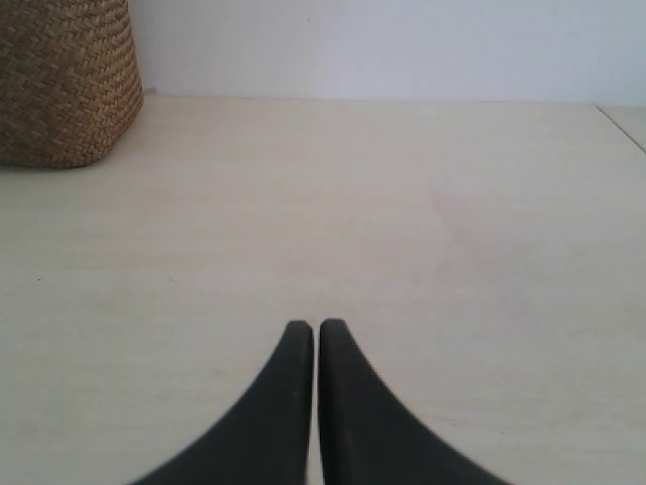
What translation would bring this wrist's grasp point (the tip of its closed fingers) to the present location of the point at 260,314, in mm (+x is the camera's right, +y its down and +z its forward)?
(-40, 31, 215)

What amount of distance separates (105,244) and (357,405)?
0.361 meters

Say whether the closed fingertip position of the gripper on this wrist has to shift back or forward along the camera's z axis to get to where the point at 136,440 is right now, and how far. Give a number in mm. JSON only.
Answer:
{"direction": "forward", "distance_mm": 142}

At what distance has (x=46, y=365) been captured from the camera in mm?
298

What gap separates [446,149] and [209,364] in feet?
1.170

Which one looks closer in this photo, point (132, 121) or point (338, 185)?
point (338, 185)

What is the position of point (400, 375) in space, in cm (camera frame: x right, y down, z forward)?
(4.7, 9.2, 29.9)

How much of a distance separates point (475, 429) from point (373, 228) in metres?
0.187

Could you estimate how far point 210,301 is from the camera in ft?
1.132

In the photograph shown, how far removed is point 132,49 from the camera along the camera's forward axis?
0.522 m

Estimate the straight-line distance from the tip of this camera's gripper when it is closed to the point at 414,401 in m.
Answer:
0.186

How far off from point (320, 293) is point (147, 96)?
1.364 ft

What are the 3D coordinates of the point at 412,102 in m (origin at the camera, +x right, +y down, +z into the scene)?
(0.117, -0.154, 0.646)

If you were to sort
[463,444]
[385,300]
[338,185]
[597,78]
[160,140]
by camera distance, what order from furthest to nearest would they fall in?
1. [597,78]
2. [160,140]
3. [338,185]
4. [385,300]
5. [463,444]

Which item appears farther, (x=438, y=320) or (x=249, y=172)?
(x=249, y=172)

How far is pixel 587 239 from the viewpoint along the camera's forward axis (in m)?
0.414

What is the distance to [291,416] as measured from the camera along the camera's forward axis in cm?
7.6

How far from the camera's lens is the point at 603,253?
401 millimetres

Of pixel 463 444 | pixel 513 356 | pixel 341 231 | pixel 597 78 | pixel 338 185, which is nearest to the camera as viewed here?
pixel 463 444

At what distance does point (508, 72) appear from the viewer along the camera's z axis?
62.5 cm

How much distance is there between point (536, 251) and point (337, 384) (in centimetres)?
35.7

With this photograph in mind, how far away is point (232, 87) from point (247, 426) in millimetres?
603

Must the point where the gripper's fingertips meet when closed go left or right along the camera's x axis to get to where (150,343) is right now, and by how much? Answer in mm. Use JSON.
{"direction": "left", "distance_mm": 107}

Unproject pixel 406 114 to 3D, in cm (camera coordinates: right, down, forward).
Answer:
(10.4, -13.2, 61.5)

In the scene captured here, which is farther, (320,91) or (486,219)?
(320,91)

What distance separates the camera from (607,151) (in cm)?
54.6

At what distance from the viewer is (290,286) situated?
0.359 metres
